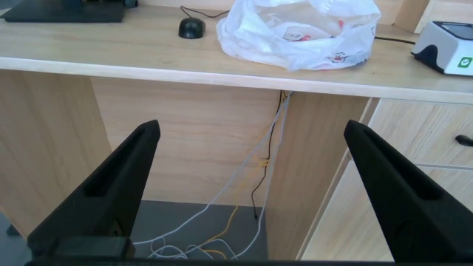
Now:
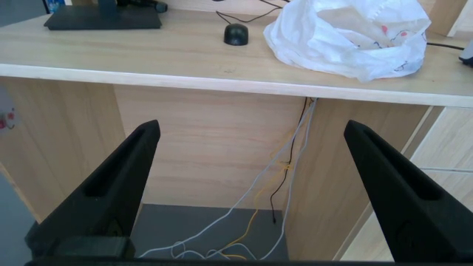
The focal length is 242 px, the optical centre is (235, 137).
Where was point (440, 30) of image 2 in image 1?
[409, 27]
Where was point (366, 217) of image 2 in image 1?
[321, 212]
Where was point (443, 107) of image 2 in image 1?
[378, 99]
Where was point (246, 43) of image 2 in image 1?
[200, 36]
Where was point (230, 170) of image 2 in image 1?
[210, 166]
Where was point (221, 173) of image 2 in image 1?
[201, 168]
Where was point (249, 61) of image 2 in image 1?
[194, 53]
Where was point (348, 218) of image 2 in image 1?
[309, 212]
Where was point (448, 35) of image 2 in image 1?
[415, 31]
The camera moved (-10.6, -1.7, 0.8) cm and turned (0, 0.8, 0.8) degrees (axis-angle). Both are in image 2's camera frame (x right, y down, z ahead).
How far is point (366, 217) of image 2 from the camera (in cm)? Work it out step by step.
In image 1: (321, 212)
Lens distortion: small
With the camera's turn undone = (321, 212) rotated by (0, -0.8, -0.8) degrees = (318, 210)
Shift in x = 318 - 366 = -48 px
Pixels from centre = 318 - 235 = 83 px
Depth = (focal length × move right - pixels from centre × move ahead) / shift = (242 × (-10.6) - 83 × 0.8) / (-48) = (-2565.2 - 66.4) / (-48) = -2631.6 / (-48) = 54.8 cm
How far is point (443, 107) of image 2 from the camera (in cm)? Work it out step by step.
In image 1: (378, 99)
Lens distortion: small
With the camera's turn undone = (378, 99) rotated by (0, -0.8, -0.8) degrees = (373, 97)
Shift in x = 373 - 443 = -70 px
Pixels from centre = 373 - 235 = 138 px
Depth = (focal length × move right - pixels from centre × move ahead) / shift = (242 × (-10.6) - 138 × 0.8) / (-70) = (-2565.2 - 110.4) / (-70) = -2675.6 / (-70) = 38.2 cm
